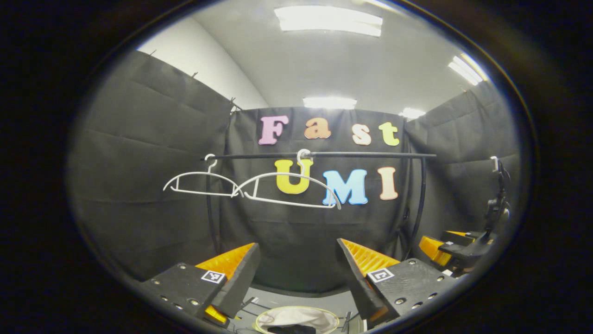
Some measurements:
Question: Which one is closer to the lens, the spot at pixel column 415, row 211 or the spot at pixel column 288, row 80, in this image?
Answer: spot at pixel column 415, row 211

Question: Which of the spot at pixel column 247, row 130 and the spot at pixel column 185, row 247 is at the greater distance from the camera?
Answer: spot at pixel column 247, row 130

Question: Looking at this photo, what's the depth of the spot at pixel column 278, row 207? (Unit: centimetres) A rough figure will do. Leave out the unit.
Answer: 114

